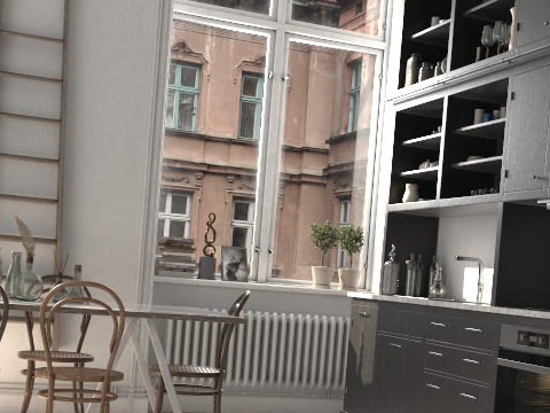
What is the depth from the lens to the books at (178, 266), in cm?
724.7
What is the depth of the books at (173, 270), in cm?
724.8
